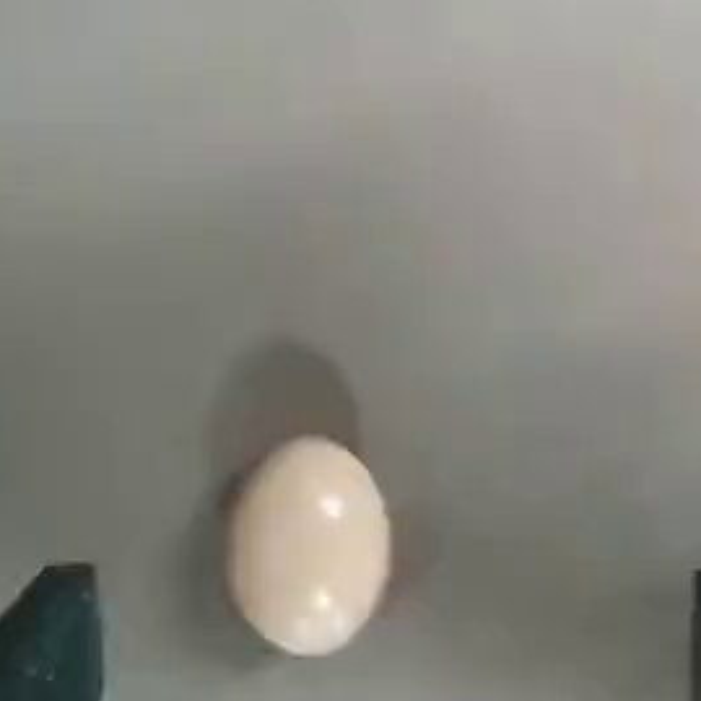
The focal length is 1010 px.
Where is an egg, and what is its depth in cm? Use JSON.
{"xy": [310, 556], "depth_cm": 24.8}
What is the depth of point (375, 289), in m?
0.28
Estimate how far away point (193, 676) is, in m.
0.28
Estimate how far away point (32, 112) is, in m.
0.24
